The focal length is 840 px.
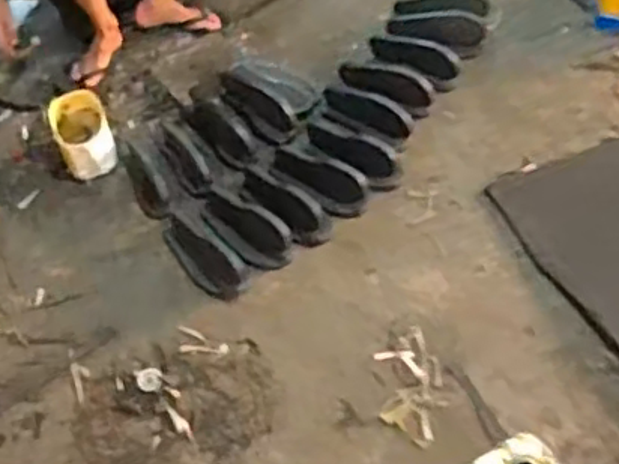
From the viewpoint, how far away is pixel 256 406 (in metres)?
1.56

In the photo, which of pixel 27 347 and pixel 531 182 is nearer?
pixel 27 347

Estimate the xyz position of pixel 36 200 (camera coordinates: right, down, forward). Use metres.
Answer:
(-0.632, -0.073, 1.901)

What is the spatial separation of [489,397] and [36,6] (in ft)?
5.67

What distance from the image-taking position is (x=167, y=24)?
7.672ft

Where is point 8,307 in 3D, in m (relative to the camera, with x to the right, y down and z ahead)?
(-0.628, 0.157, 1.706)

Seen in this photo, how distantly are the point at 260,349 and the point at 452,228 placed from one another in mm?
498

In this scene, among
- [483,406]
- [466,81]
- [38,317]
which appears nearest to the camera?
[483,406]

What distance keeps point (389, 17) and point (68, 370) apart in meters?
1.25

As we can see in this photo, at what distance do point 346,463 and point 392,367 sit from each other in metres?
0.20

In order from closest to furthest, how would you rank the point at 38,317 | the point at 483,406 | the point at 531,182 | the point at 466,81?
the point at 483,406 < the point at 38,317 < the point at 531,182 < the point at 466,81

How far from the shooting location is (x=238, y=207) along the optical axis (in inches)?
71.96

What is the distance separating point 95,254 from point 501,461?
3.233ft

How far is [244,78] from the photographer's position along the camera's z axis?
210.1 centimetres

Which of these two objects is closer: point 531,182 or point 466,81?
point 531,182

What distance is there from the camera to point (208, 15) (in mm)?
2285

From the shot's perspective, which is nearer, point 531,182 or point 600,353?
point 600,353

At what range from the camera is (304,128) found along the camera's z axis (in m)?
1.96

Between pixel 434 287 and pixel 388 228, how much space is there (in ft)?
0.53

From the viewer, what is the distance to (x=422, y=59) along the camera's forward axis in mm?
2098

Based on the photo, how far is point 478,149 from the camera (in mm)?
1993

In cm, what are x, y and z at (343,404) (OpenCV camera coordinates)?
(6.1, 31.9, 155.4)

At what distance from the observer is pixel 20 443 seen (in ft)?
5.04
